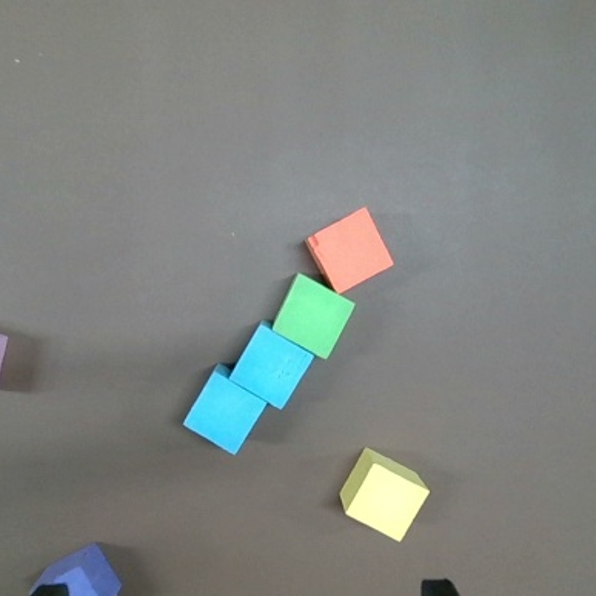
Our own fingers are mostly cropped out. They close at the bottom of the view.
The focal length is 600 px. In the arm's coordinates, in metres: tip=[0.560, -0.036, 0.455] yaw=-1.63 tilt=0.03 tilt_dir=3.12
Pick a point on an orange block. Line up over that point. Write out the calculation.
Orange block: pixel (350, 253)
Where the gripper would land: (270, 371)
Gap right in the picture: about 0.075 m
Gap up in the picture: about 0.109 m
Picture right, in the arm's axes = (cos(yaw), sin(yaw)) = (cos(-1.63), sin(-1.63)) = (-0.059, -0.998)
Picture up, in the arm's axes = (-sin(yaw), cos(yaw)) = (0.998, -0.059)
Move = gap right * picture right + gap up * picture up = 0.075 * (-0.059, -0.998) + 0.109 * (0.998, -0.059) = (0.104, -0.081) m
New position = tip + move = (0.560, -0.036) + (0.104, -0.081) = (0.664, -0.117) m
Distance to move = sqrt(0.104^2 + (-0.081)^2) = 0.132 m
Lined up before the move (within 0.02 m)? 0.132 >= 0.02, so no
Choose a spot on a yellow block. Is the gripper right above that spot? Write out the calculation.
Yellow block: pixel (384, 493)
Where the gripper would land: (270, 371)
Gap right in the picture: about 0.108 m
Gap up in the picture: about -0.121 m
Picture right, in the arm's axes = (cos(yaw), sin(yaw)) = (cos(-1.63), sin(-1.63)) = (-0.059, -0.998)
Picture up, in the arm's axes = (-sin(yaw), cos(yaw)) = (0.998, -0.059)
Move = gap right * picture right + gap up * picture up = 0.108 * (-0.059, -0.998) + (-0.121) * (0.998, -0.059) = (-0.127, -0.101) m
New position = tip + move = (0.560, -0.036) + (-0.127, -0.101) = (0.433, -0.137) m
Distance to move = sqrt((-0.127)^2 + (-0.101)^2) = 0.162 m
Lined up (within 0.02 m)? 0.162 >= 0.02, so no
